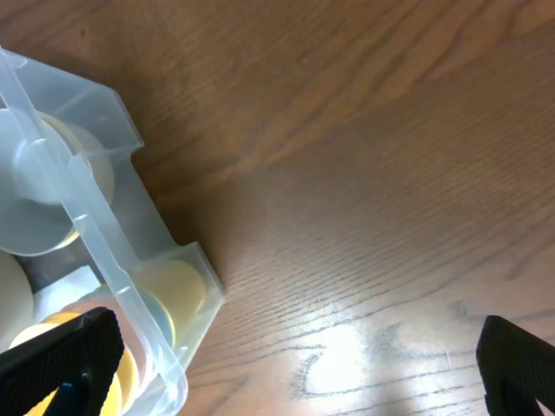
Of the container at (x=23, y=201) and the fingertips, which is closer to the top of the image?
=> the container at (x=23, y=201)
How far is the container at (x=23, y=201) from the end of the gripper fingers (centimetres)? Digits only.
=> 35.6
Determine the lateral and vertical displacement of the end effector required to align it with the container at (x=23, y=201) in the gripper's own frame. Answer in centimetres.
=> left: 25.2, then down: 6.8
